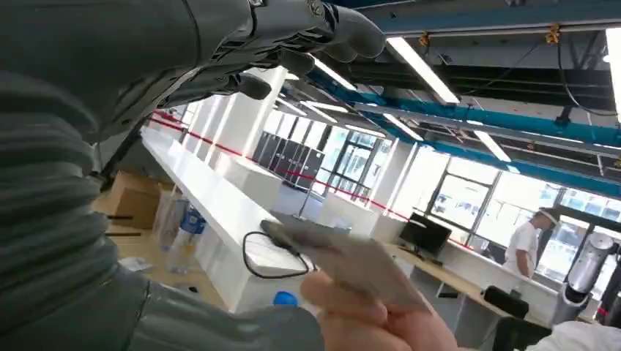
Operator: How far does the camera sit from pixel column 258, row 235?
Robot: approx. 0.513m
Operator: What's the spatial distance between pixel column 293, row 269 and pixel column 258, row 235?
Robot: approx. 0.105m
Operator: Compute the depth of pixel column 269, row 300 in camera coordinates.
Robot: approx. 0.410m
